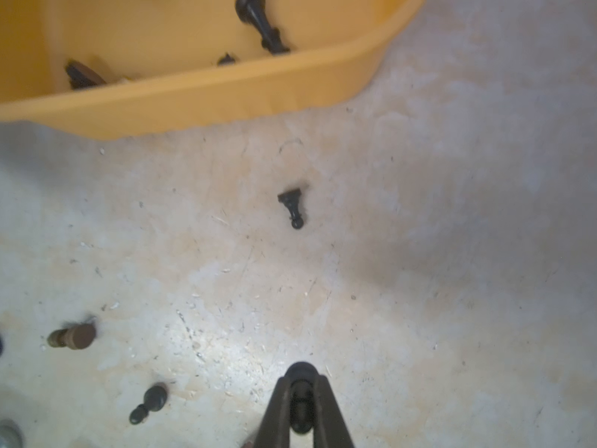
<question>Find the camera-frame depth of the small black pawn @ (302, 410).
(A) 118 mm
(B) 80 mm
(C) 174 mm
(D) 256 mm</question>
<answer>B</answer>
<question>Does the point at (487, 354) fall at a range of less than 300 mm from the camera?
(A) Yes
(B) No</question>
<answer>A</answer>
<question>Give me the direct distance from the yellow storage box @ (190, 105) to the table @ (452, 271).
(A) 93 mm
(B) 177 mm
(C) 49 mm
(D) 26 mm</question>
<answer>B</answer>
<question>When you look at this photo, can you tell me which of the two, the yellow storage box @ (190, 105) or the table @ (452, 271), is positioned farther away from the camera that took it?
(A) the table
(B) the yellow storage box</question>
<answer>A</answer>
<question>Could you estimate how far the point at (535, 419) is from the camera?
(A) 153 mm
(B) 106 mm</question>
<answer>A</answer>
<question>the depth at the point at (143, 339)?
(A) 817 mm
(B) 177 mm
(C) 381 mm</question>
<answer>B</answer>
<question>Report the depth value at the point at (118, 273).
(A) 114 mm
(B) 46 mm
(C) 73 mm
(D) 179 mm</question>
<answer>D</answer>
